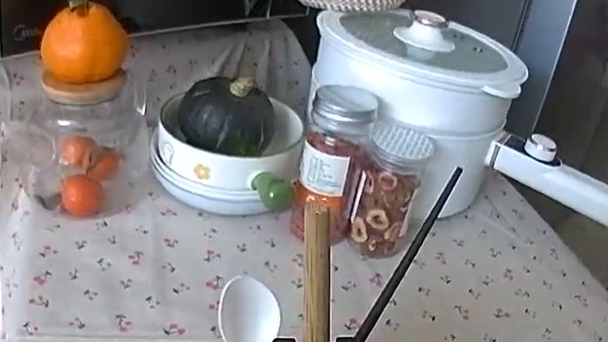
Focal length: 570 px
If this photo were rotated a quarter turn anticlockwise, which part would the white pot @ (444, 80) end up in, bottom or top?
Top
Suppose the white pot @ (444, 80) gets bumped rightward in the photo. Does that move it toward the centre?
No
